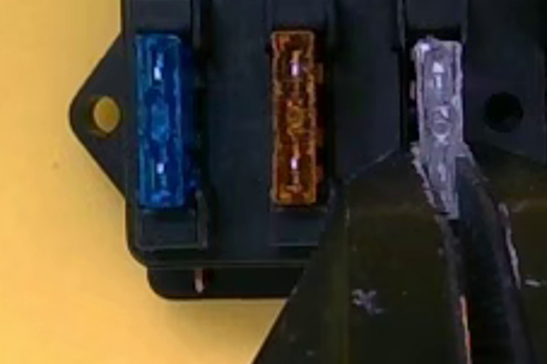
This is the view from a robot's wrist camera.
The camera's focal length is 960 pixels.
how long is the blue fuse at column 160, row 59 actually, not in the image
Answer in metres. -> 0.020 m
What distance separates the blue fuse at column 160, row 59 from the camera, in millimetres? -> 112 mm
